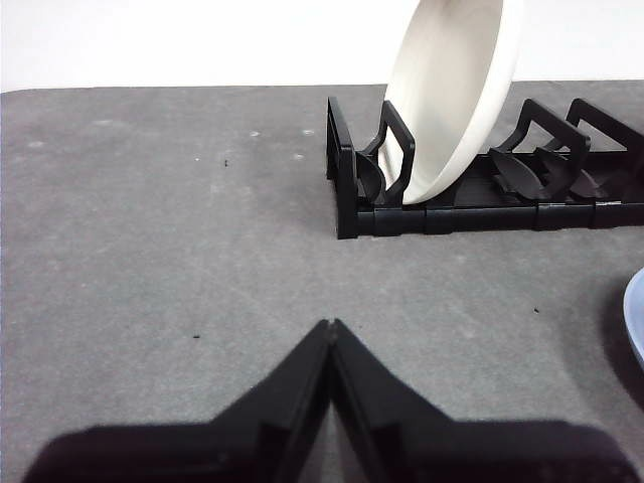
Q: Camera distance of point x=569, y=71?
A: 73.2 centimetres.
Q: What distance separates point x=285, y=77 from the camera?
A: 70.1 centimetres.
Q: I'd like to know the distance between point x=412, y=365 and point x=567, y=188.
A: 21.6 centimetres.
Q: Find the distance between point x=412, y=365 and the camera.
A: 26.2 centimetres.
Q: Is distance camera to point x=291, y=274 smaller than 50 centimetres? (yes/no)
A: Yes.
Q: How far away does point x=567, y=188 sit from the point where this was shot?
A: 37.3 centimetres.
